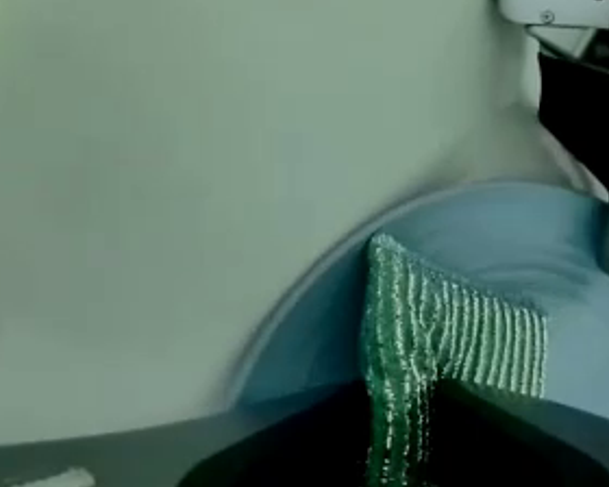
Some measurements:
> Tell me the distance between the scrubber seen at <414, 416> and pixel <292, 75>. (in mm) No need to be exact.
They're about 105 mm apart.
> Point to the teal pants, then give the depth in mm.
I can't spot any teal pants.
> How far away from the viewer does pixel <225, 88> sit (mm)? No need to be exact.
Close to 72 mm.
